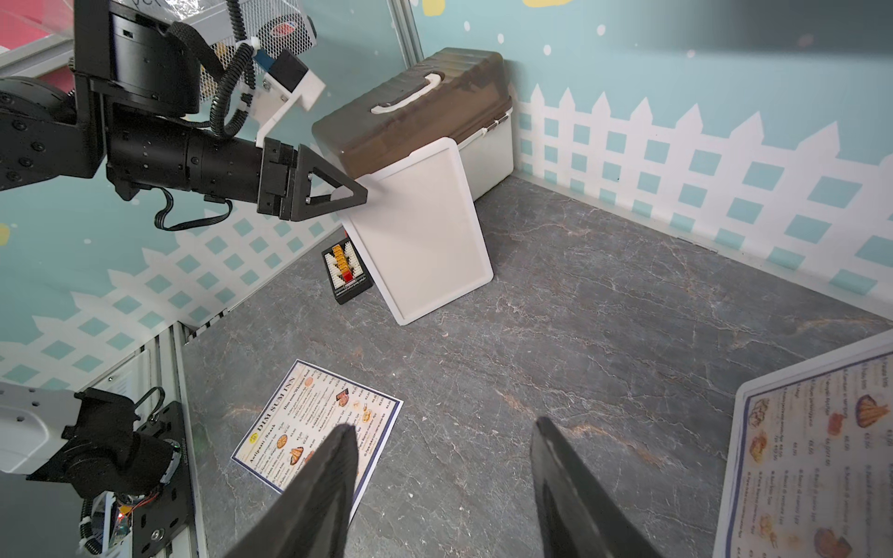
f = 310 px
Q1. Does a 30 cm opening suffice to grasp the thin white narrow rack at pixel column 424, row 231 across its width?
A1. yes

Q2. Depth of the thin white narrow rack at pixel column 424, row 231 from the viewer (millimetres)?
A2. 425 mm

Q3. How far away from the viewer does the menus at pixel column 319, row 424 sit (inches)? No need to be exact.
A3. 17 in

